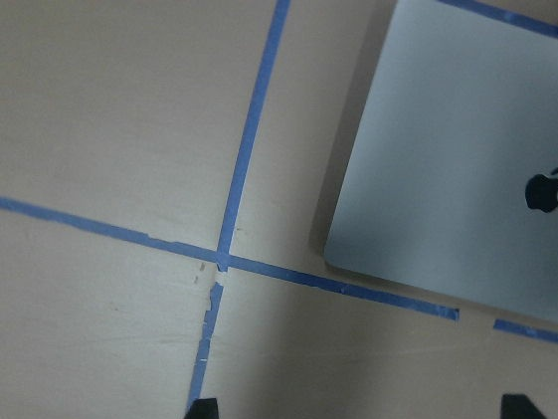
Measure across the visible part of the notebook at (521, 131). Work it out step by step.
True span: about 22.4 cm
Endpoints: (478, 301), (549, 25)
Span in pixels = sqrt((549 - 478)^2 + (301 - 25)^2) = 285 px
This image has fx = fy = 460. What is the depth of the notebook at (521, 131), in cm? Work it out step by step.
Distance from the camera = focal length * true span / span in pixels = 460 * 22.4 / 285 = 36.2 cm
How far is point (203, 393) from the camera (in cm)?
40.5
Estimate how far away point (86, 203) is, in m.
0.375
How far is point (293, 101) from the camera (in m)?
0.362
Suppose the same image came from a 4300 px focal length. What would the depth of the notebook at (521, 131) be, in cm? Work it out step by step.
Distance from the camera = focal length * true span / span in pixels = 4300 * 22.4 / 285 = 338.0 cm
